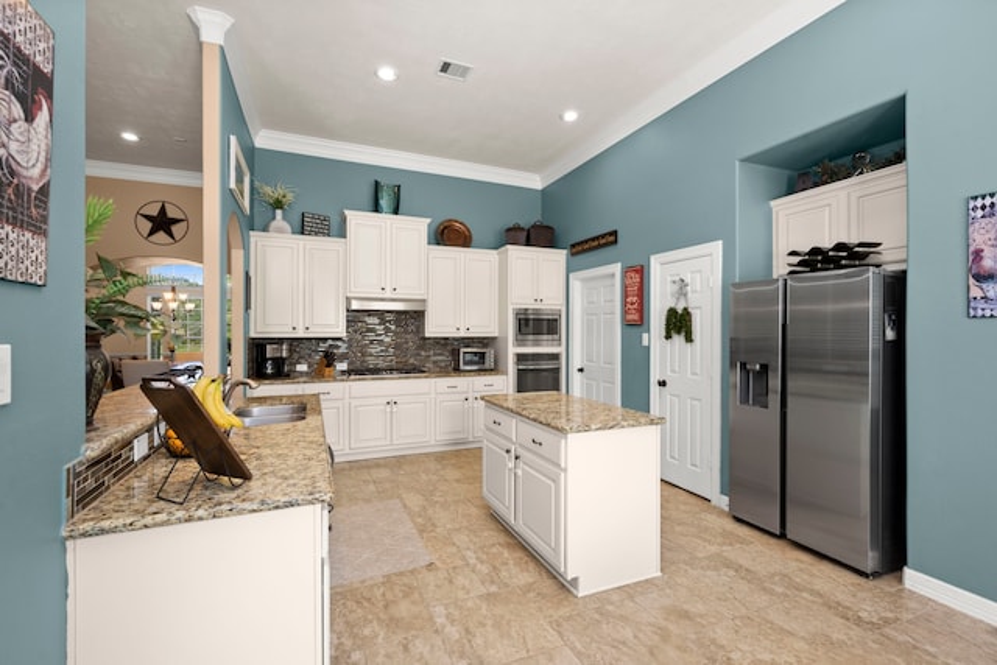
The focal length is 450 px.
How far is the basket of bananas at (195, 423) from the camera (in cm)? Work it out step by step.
Opposite edges: (157, 377), (234, 480)
Real size: about 37.0 cm
Size in pixels = sqrt((234 - 157)^2 + (480 - 377)^2) = 129 px
Depth = focal length * real size / size in pixels = 450 * 37.0 / 129 = 129.1 cm
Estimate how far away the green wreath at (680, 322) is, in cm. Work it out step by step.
Opposite edges: (686, 306), (686, 343)
Real size: about 30.5 cm
Size in pixels = 343 - 306 = 37 px
Depth = focal length * real size / size in pixels = 450 * 30.5 / 37 = 370.9 cm
